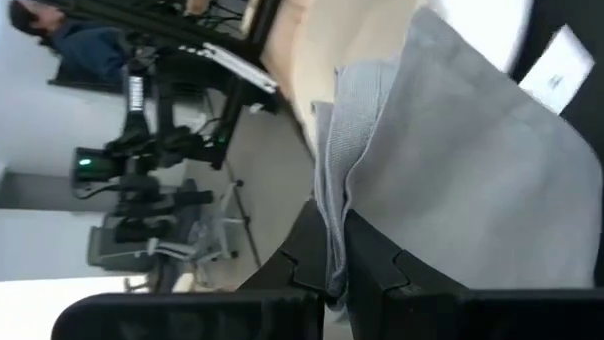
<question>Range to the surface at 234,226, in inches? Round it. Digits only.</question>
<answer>118</answer>
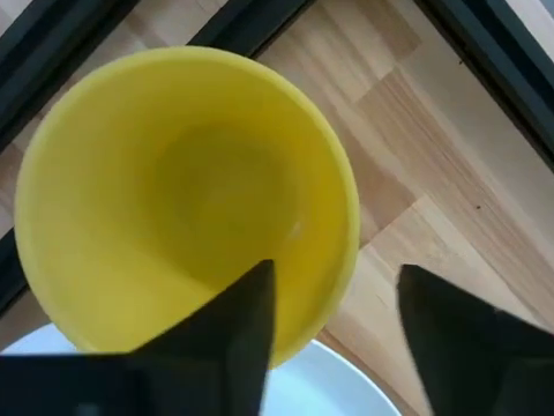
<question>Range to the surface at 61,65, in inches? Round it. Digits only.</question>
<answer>7</answer>
